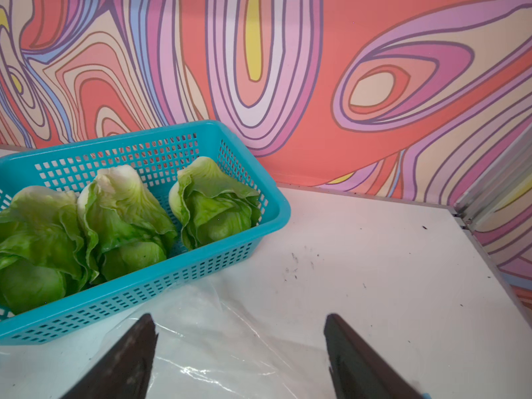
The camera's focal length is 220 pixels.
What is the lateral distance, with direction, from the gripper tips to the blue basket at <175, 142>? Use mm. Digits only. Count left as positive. +120
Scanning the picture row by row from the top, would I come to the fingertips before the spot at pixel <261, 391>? yes
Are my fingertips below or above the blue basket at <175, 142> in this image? below
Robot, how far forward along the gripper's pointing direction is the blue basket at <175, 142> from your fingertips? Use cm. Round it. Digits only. 35
